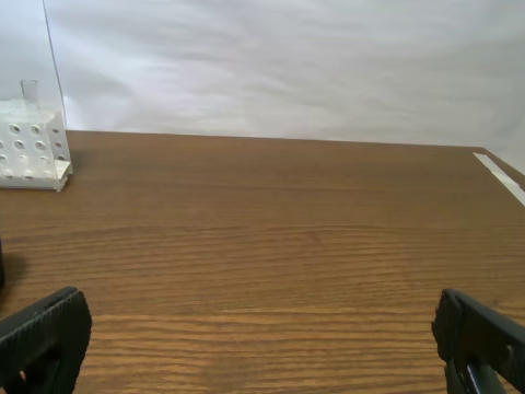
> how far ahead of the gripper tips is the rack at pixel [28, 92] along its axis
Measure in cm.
About 33.8 cm along the axis.
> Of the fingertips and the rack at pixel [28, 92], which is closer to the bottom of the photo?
The fingertips are closer to the bottom edge than the rack at pixel [28, 92].
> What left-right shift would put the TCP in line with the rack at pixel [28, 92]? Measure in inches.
For the rack at pixel [28, 92]: 10.7 in left.
